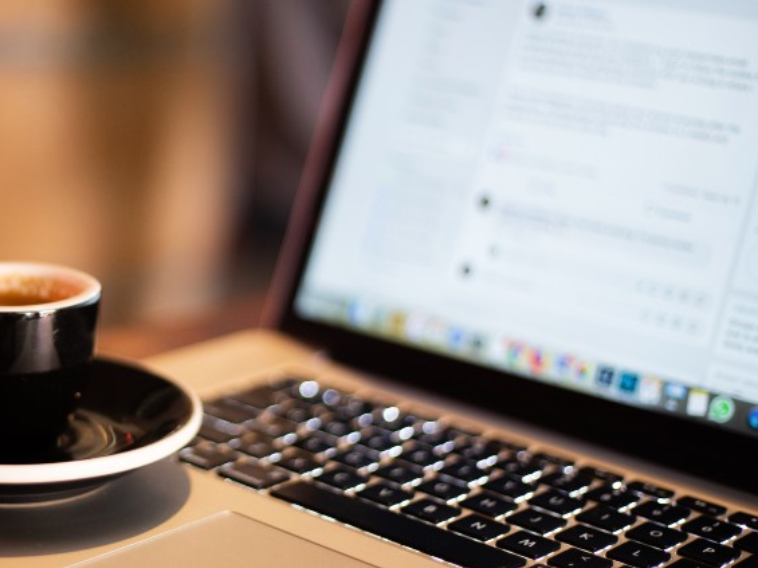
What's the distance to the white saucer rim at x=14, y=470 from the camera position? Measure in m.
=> It's about 0.51 meters away.
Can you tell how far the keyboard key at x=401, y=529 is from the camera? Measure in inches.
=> About 21 inches.
